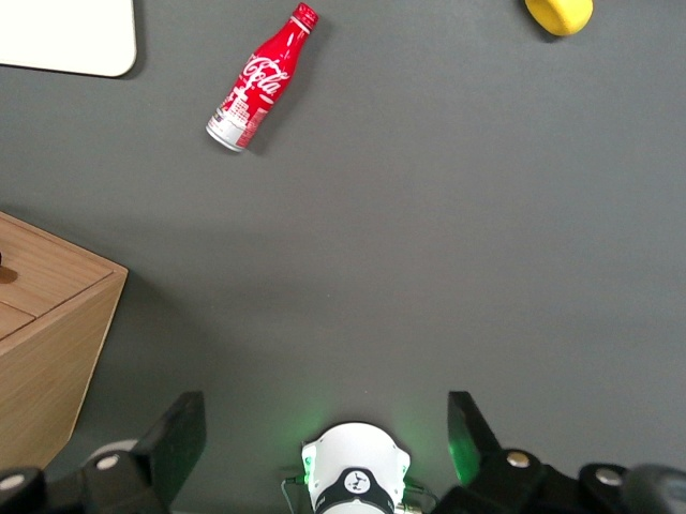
**Question:** How far is point 531,77 from me, looking through this camera in inches? Number only.
**Answer:** 20.3

**Question:** Tell me how far into the scene point 434,368 sits, measured from the camera. I need it in inches. Number only.
**Answer:** 26.2

**Question:** How far away from the viewer does point 142,79 sit in inches? Number only.
**Answer:** 20.6

**Question:** What's the distance to point 121,317 from the camera position in inches? Number only.
**Answer:** 25.3

**Question:** Say which is nearer to the lens: point 286,387 or point 403,214.
**Answer:** point 403,214

**Question:** Point 434,368 and point 286,387: distance in inches? Number only.
**Answer:** 9.6

